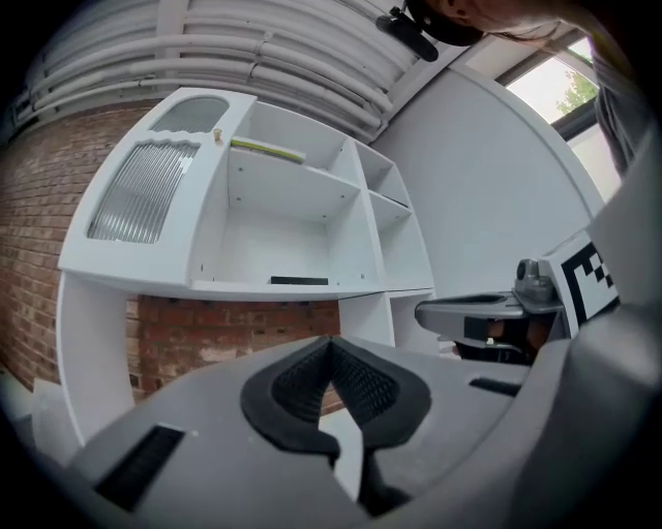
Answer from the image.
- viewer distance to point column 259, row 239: 49.7cm
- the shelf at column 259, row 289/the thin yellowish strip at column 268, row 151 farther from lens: the thin yellowish strip
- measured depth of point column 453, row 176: 70.9cm
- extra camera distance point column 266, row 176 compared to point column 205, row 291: 16.2cm
